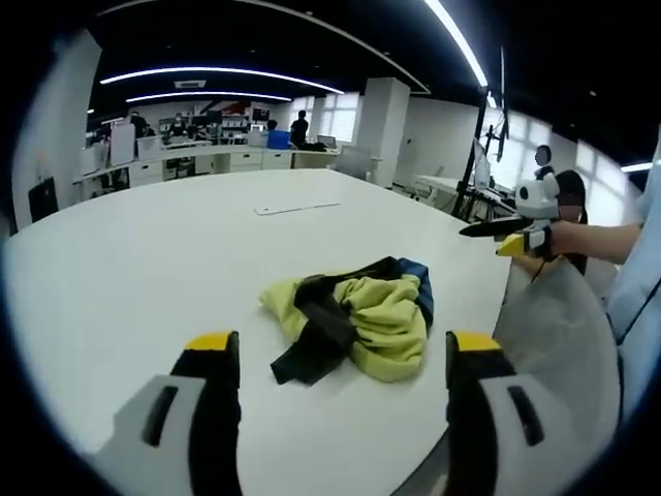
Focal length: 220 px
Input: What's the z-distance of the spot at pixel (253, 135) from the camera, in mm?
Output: 2638 mm
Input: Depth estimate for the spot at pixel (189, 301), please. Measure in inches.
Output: 9.7 in
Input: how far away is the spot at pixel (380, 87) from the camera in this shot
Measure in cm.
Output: 380.1 cm
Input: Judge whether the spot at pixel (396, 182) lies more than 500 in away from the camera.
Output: no
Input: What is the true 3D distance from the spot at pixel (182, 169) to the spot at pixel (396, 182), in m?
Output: 5.154 m
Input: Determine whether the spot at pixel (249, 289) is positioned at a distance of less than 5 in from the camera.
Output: no
